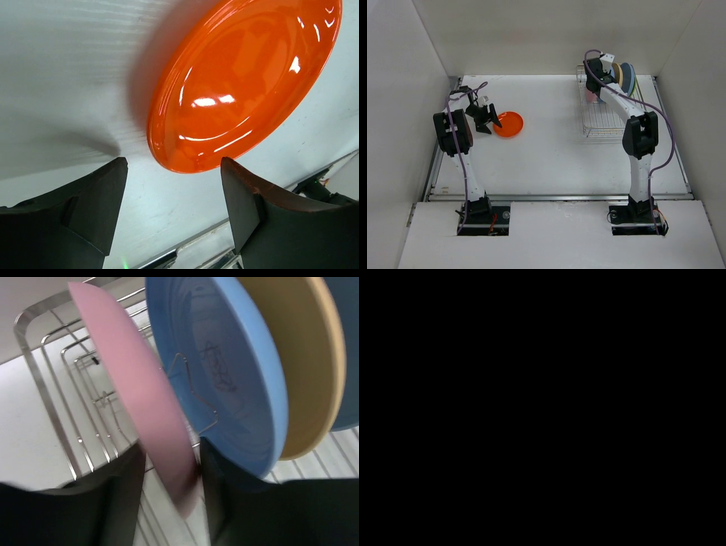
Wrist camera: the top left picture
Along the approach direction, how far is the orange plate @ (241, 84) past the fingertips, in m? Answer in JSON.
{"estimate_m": 0.048}

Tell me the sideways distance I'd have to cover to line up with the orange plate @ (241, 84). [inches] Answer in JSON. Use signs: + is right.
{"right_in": 2.0}

